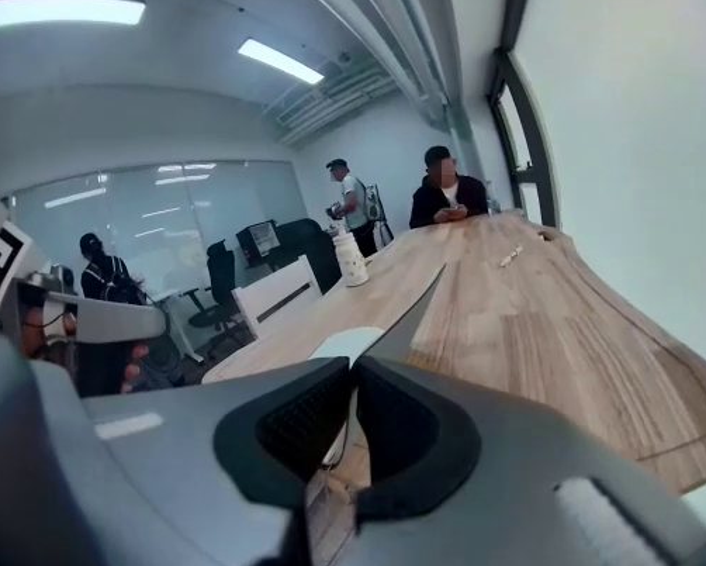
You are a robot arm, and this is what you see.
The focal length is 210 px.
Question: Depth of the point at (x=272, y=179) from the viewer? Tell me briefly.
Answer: That's 3.42 m.

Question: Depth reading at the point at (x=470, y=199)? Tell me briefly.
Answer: The depth is 1.19 m.

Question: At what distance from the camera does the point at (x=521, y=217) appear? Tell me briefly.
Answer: Looks like 0.78 m.

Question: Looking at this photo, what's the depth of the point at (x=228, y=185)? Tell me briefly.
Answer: Roughly 2.71 m.

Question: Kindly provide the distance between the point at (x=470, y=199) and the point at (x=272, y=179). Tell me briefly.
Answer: ~3.44 m

